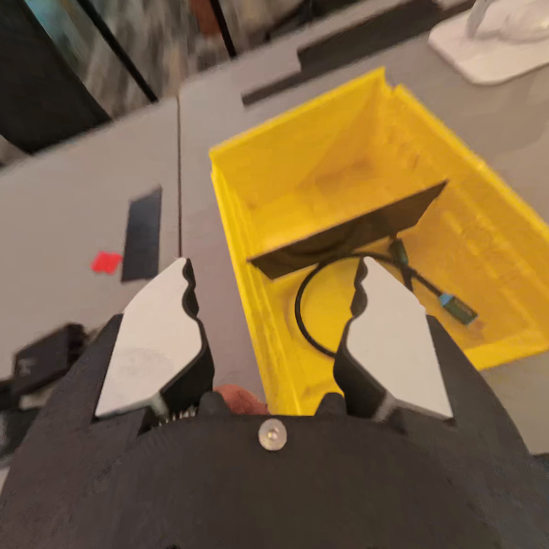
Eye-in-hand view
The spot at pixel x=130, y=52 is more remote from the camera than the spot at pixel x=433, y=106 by 2067 millimetres.
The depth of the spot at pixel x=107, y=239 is 430 millimetres.
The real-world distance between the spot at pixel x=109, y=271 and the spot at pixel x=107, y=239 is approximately 74 millimetres.
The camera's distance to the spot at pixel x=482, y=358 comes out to 175 millimetres.
